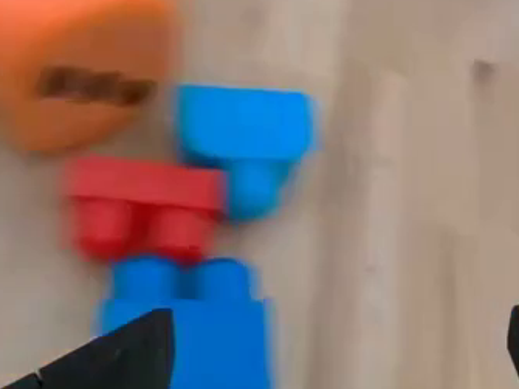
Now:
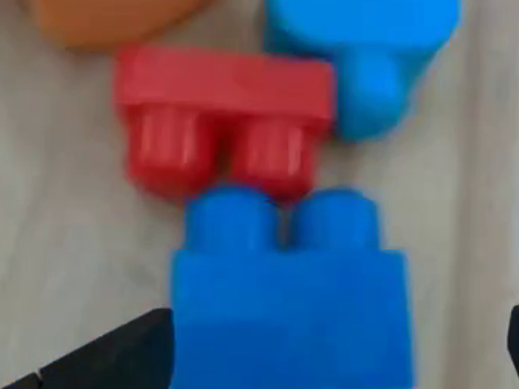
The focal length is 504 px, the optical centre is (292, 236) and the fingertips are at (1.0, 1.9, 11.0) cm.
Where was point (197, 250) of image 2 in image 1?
[123, 299]
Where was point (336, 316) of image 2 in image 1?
[219, 346]
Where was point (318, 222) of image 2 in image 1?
[210, 280]
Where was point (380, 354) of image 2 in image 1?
[248, 372]
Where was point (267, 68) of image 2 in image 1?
[177, 174]
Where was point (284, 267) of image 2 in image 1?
[184, 311]
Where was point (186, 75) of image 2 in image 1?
[118, 177]
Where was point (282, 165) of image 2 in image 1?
[185, 240]
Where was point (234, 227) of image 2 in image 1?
[149, 283]
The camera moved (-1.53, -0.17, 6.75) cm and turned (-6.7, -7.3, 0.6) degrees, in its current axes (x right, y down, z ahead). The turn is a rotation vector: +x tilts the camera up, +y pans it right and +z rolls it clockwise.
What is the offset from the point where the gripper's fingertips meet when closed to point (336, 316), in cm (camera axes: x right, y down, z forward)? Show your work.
Same point in image 1: (219, 346)
Lens distortion: small
With the camera's turn undone = (219, 346) rotated by (6.7, 7.3, -0.6) degrees = (285, 285)
Shift in x = 285 - 336 = -51 px
Pixels from centre = 285 - 292 = -7 px
Depth = (focal length * move right - pixels from centre * move ahead) / shift = (504 * (-1.53) - (-7) * 6.75) / (-51) = (-771.12 - (-47.25)) / (-51) = -723.87 / (-51) = 14.2 cm
Right of the camera = (x - centre x) * depth / focal length = (336 - 292) * 14.2 / 504 = 1.2 cm
Down from the camera = (y - centre y) * depth / focal length = (316 - 236) * 14.2 / 504 = 2.3 cm
Offset = (right, down, depth) - fingertips = (1.2, 2.3, 14.2) - (1.0, 1.9, 11.0) = (0.2, 0.4, 3.2) cm
Between the fingers? no
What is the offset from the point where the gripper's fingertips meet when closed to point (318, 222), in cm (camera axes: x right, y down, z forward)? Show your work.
Same point in image 1: (210, 280)
Lens distortion: small
With the camera's turn undone = (210, 280) rotated by (6.7, 7.3, -0.6) degrees = (275, 221)
Shift in x = 275 - 318 = -43 px
Pixels from centre = 275 - 292 = -17 px
Depth = (focal length * move right - pixels from centre * move ahead) / shift = (504 * (-1.53) - (-17) * 6.75) / (-43) = (-771.12 - (-114.75)) / (-43) = -656.37 / (-43) = 15.3 cm
Right of the camera = (x - centre x) * depth / focal length = (318 - 292) * 15.3 / 504 = 0.8 cm
Down from the camera = (y - centre y) * depth / focal length = (222 - 236) * 15.3 / 504 = -0.4 cm
Offset = (right, down, depth) - fingertips = (0.8, -0.4, 15.3) - (1.0, 1.9, 11.0) = (-0.2, -2.3, 4.3) cm
Between the fingers? no
